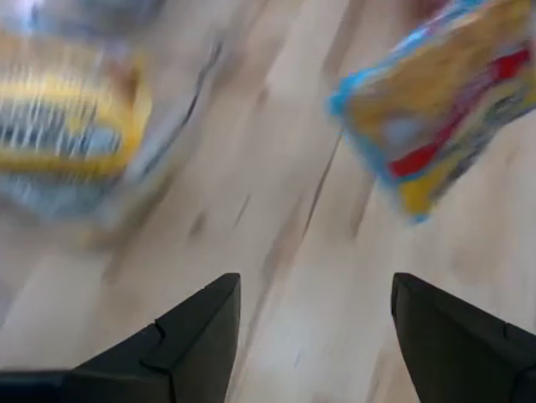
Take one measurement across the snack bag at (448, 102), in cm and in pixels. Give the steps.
True span ≈ 10.3 cm
Opposite edges: (368, 159), (532, 44)
Apparent span = √((532 − 368)² + (159 − 44)²) = 200 px
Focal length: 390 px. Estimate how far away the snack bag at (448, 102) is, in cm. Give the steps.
Distance = focal length × true span / apparent span = 390 × 10.3 / 200 = 20.1 cm
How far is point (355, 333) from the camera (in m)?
0.309
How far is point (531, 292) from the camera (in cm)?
35.5
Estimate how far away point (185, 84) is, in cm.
35.7
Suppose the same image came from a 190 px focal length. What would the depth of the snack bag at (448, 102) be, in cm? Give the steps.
Distance = focal length × true span / apparent span = 190 × 10.3 / 200 = 9.8 cm
